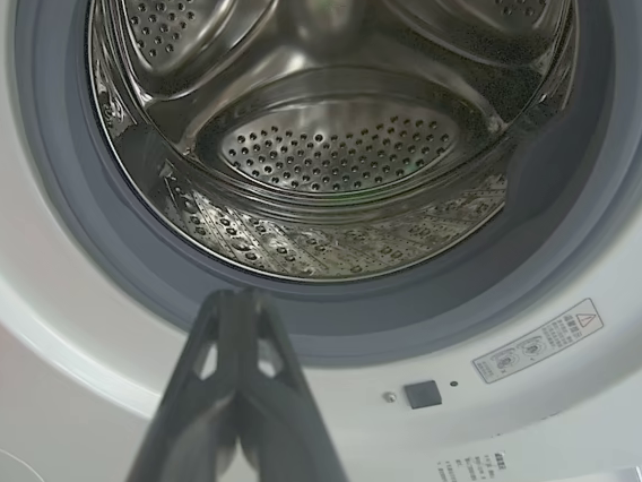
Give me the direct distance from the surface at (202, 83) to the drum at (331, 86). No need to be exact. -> 158mm
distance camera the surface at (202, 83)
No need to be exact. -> 688mm
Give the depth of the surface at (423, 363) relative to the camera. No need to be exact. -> 397mm
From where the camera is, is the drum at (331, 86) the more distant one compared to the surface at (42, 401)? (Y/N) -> Y
